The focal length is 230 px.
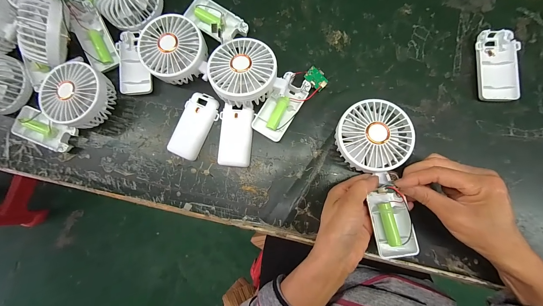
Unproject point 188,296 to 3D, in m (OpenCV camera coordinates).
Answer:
(-0.387, 0.672, 1.075)

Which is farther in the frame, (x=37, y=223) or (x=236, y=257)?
(x=37, y=223)

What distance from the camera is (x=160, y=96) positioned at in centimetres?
34.2

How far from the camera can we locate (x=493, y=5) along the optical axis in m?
0.329

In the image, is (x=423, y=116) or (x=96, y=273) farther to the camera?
(x=96, y=273)

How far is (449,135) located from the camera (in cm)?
30.6

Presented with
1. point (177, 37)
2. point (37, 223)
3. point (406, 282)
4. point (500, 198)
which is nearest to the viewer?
point (500, 198)

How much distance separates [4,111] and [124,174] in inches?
8.24

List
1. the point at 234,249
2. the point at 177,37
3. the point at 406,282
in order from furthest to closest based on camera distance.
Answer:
the point at 234,249
the point at 406,282
the point at 177,37

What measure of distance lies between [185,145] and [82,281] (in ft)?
4.161

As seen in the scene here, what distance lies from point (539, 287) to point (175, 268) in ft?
3.874

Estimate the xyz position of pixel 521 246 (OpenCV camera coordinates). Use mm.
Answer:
(235, 88, 215)

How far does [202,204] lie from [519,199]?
0.410m

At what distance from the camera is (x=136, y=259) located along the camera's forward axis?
1.138 m

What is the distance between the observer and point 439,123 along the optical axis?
30.8 centimetres

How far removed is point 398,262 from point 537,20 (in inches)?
15.26

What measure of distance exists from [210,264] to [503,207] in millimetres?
1076

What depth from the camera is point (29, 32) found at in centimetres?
29.2

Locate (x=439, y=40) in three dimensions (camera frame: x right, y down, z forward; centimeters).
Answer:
(23.7, -15.8, 32.3)

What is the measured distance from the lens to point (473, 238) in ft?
0.734

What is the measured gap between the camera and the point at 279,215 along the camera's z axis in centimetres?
30.5

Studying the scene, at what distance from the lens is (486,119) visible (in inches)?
12.08

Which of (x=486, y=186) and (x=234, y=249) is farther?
(x=234, y=249)
